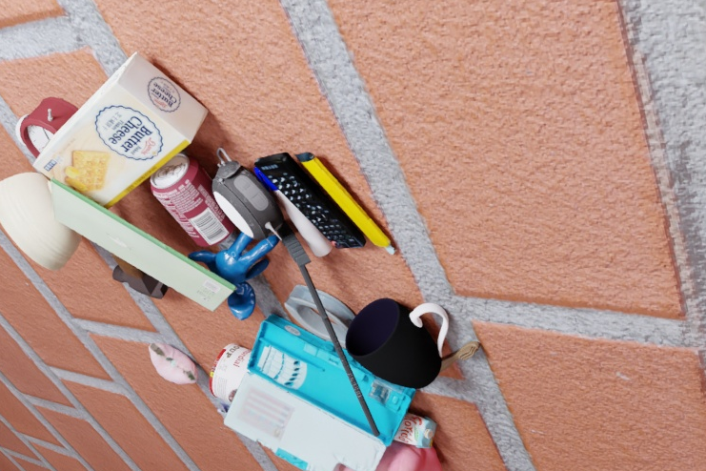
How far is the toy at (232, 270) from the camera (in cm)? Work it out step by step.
Edge pixels: (189, 258), (268, 258)
Physical size across the line of sight ≈ 10.0 cm
Size in pixels = 268 - 189 = 79 px
Focal length ≈ 870 px
Distance = focal length * physical size / size in pixels = 870 * 10.0 / 79 = 110.1 cm
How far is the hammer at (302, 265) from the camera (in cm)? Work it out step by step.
Edge pixels: (280, 225), (379, 433)
Physical size across the line of sight ≈ 28.2 cm
Size in pixels = sqrt((379 - 280)^2 + (433 - 225)^2) = 230 px
Distance = focal length * physical size / size in pixels = 870 * 28.2 / 230 = 106.7 cm
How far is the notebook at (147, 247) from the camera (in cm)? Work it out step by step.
Edge pixels: (51, 196), (225, 301)
Physical size across the line of sight ≈ 25.6 cm
Size in pixels = sqrt((225 - 51)^2 + (301 - 196)^2) = 203 px
Distance = focal length * physical size / size in pixels = 870 * 25.6 / 203 = 109.7 cm
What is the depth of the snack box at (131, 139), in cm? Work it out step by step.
Edge pixels: (175, 82), (71, 188)
Physical size across the line of sight ≈ 16.9 cm
Size in pixels = sqrt((175 - 71)^2 + (188 - 82)^2) = 148 px
Distance = focal length * physical size / size in pixels = 870 * 16.9 / 148 = 99.3 cm
